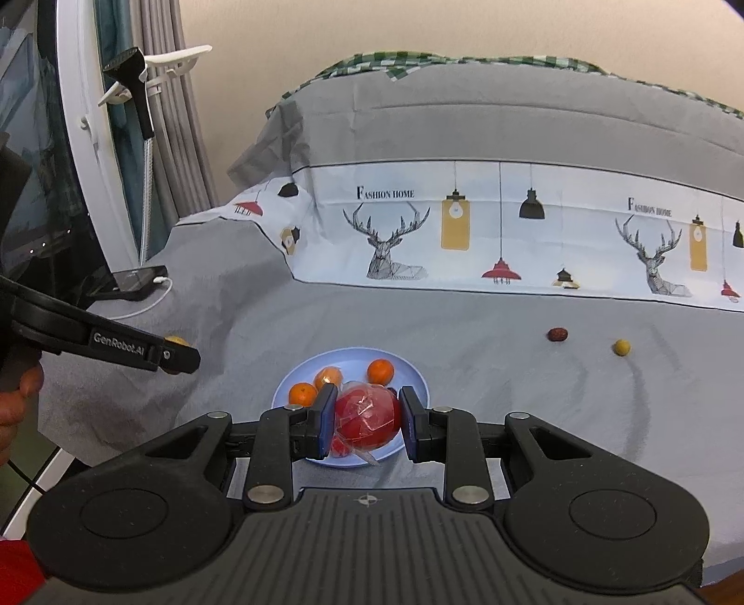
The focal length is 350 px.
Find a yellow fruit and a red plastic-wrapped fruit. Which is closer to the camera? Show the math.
Yellow fruit: pixel (621, 347), depth ≈ 44.2 cm
Red plastic-wrapped fruit: pixel (368, 412), depth ≈ 12.2 cm
Depths: 12.2 < 44.2
Closer: red plastic-wrapped fruit
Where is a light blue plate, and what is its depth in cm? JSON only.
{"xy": [352, 360], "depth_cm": 50.4}
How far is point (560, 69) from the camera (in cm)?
55.1
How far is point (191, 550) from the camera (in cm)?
3.9
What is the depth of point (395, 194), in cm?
73.7
